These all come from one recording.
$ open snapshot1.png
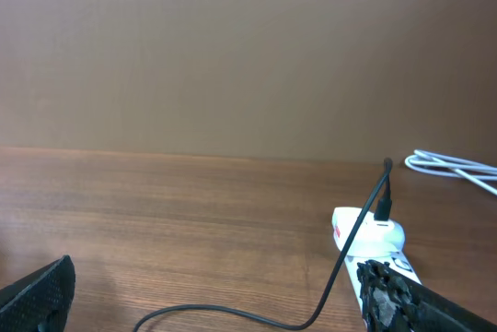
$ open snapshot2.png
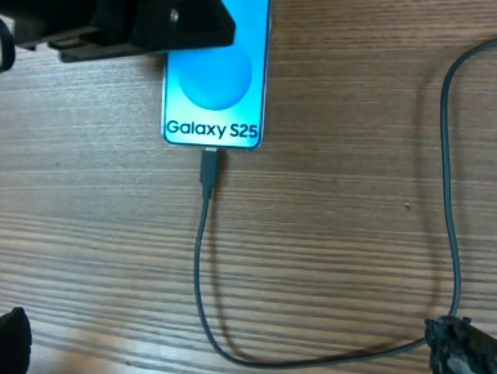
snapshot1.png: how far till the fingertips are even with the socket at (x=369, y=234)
19.4 cm
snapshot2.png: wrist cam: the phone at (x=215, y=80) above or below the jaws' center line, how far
1.5 cm up
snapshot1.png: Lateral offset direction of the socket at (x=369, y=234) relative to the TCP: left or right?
Right
